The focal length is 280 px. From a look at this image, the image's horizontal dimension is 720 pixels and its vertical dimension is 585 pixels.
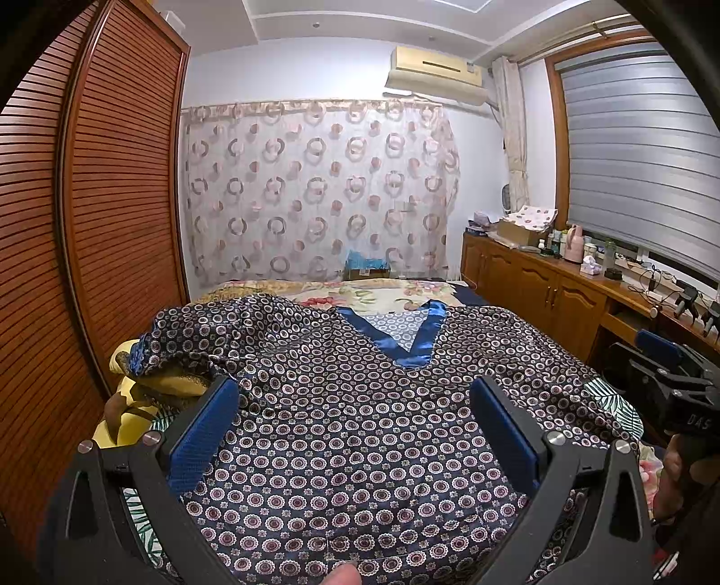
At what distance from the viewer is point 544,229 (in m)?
1.541

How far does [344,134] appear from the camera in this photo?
1.870 metres

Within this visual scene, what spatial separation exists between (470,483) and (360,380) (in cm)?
20.2

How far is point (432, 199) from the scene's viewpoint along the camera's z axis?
6.873ft

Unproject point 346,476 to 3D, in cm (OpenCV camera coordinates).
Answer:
(-0.6, 15.8, 22.0)

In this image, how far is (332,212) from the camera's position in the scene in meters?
2.084

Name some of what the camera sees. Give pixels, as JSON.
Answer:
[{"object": "yellow cushion", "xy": [134, 405]}]

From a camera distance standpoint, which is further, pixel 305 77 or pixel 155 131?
pixel 305 77

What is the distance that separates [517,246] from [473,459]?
179.4 cm

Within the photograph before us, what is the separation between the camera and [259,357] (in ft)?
1.226

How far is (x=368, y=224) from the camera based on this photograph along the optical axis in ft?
7.030

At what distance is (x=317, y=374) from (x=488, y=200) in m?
2.399

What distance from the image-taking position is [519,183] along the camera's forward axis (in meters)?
1.796

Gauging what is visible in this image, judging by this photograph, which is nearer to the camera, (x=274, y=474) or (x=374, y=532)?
(x=374, y=532)

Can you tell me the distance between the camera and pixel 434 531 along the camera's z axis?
6.18 inches

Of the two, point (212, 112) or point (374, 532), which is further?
point (212, 112)

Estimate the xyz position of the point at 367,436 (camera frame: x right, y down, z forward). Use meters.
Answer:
(0.016, 0.141, 0.271)

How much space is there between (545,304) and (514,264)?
0.390 m
